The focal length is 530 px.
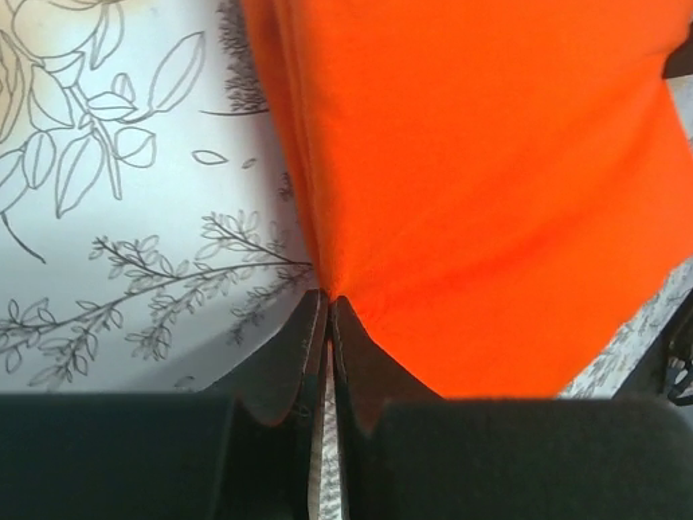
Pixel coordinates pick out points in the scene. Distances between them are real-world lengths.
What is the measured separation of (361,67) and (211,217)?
5.6cm

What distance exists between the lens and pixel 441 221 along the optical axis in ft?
0.582

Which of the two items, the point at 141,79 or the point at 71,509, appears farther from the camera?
the point at 141,79

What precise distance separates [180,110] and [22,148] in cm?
3.3

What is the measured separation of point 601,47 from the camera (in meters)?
0.218

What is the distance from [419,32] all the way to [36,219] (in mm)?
112

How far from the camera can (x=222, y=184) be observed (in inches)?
5.06

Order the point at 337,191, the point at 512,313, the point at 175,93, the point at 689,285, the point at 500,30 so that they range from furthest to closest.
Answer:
1. the point at 689,285
2. the point at 512,313
3. the point at 500,30
4. the point at 337,191
5. the point at 175,93

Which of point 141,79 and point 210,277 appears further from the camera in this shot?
point 210,277

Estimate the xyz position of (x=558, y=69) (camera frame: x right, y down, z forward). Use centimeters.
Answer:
(8.2, -7.4, 20.2)

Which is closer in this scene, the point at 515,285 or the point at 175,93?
the point at 175,93

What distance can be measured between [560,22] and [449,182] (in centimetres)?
8.1

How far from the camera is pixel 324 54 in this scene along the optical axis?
12.8 centimetres

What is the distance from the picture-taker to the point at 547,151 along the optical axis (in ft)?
0.695

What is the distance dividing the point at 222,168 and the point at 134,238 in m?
0.027

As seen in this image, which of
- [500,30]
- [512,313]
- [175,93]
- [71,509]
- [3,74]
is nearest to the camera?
[71,509]

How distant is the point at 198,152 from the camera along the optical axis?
4.78 inches

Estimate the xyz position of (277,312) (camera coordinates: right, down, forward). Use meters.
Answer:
(-0.020, 0.015, 0.152)

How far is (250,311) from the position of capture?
145mm

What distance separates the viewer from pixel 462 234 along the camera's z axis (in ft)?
0.615

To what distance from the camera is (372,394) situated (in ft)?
0.259

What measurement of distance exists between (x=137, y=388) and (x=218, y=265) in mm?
36

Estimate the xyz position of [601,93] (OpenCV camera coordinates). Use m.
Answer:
(0.111, -0.073, 0.229)
